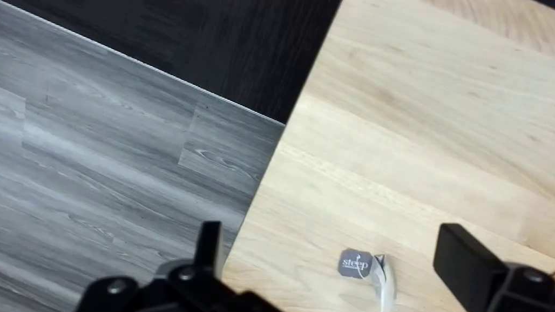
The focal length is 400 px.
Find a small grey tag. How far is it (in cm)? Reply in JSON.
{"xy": [355, 259], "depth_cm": 34.8}
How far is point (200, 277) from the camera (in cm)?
11.3
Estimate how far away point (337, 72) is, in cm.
28.7
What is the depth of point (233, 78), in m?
1.142
